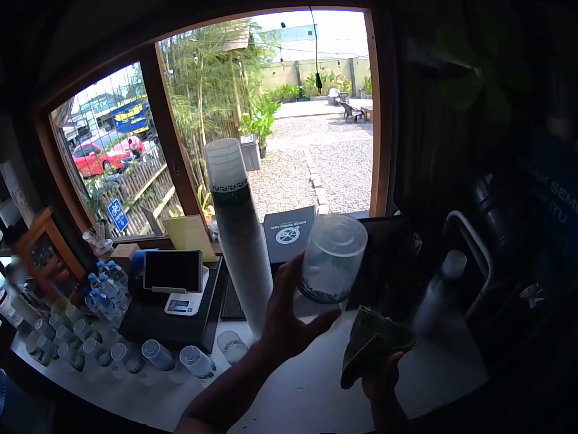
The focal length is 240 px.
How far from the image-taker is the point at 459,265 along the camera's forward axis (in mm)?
451

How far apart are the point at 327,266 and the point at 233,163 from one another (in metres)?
0.206

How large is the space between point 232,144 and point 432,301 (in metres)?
0.607

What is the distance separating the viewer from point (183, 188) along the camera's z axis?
872mm

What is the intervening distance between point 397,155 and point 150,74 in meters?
0.892

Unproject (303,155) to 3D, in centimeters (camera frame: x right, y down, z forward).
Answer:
(32.9, -131.1, 499.1)

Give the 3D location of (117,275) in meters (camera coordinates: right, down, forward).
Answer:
(-0.616, 0.219, 0.681)

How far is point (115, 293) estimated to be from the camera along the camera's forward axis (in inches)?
25.23

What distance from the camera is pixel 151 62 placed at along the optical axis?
578 mm

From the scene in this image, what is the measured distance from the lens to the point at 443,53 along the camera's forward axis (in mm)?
467

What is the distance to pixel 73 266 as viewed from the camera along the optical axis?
0.753m

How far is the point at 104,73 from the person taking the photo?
0.593 m

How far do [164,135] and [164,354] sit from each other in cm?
72.6

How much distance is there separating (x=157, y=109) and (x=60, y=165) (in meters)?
0.681

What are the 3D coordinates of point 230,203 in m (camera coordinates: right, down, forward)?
(-0.096, -0.022, 0.383)

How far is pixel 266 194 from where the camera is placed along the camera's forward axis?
3802mm

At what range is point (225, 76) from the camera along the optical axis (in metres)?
3.690

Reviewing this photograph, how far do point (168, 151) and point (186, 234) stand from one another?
32.6cm
